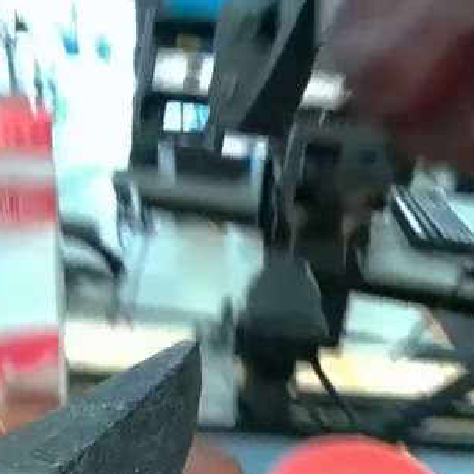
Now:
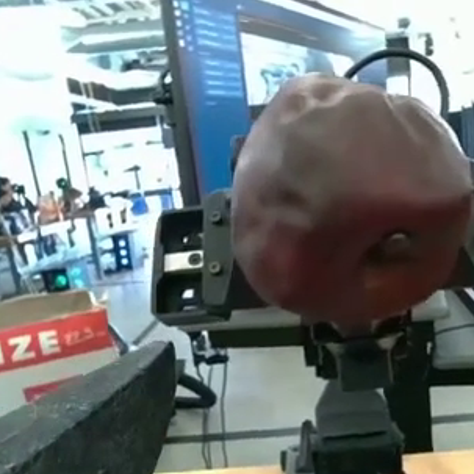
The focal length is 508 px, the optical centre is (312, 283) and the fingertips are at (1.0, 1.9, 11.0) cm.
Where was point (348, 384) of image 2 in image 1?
[300, 256]
